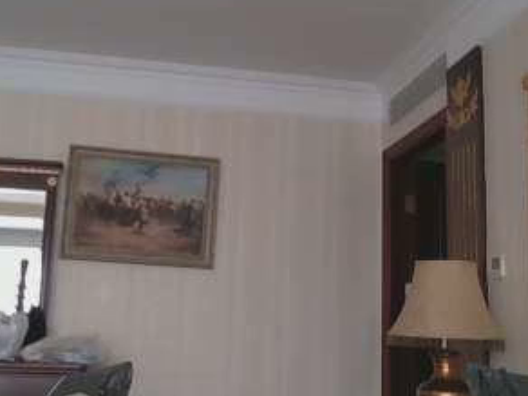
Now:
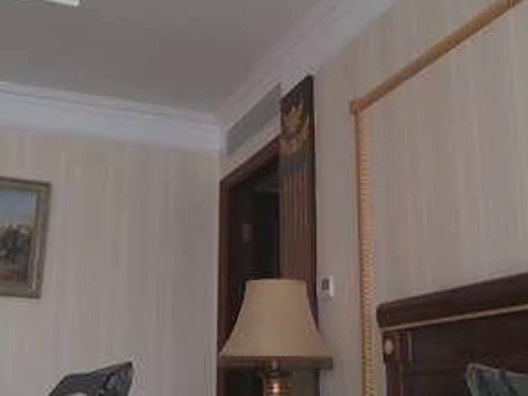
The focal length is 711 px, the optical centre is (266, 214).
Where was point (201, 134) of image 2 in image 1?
[363, 104]
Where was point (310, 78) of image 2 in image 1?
[478, 50]
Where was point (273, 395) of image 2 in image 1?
[444, 374]
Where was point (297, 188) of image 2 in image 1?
[465, 164]
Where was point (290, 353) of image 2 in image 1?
[458, 335]
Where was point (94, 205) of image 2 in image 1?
[261, 179]
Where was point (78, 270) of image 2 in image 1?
[247, 242]
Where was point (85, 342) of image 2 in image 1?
[256, 311]
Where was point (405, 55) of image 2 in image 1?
out of view
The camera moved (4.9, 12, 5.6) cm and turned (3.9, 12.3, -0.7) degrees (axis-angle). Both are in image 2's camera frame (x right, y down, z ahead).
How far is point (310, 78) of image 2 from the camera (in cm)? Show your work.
Same point in image 1: (478, 50)
Lens distortion: small
Corrected for the turn = (478, 50) rotated by (-3.9, -12.3, 0.7) degrees = (319, 107)
Shift in y = 107 - 78 = 29 px
Pixels from centre = 107 - 214 = -107 px
Depth = (focal length * move down - pixels from centre * move ahead) / shift = (711 * 12 - (-107) * 5.6) / 29 = (8532 - (-599.2)) / 29 = 9131.2 / 29 = 314.9 cm
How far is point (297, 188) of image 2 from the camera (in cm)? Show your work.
Same point in image 1: (465, 164)
Lens distortion: small
Corrected for the turn = (465, 164) rotated by (-3.9, -12.3, 0.7) degrees = (307, 215)
Shift in y = 215 - 188 = 27 px
Pixels from centre = 215 - 214 = 1 px
Depth = (focal length * move down - pixels from centre * move ahead) / shift = (711 * 12 - 1 * 5.6) / 27 = (8532 - 5.6) / 27 = 8526.4 / 27 = 315.8 cm
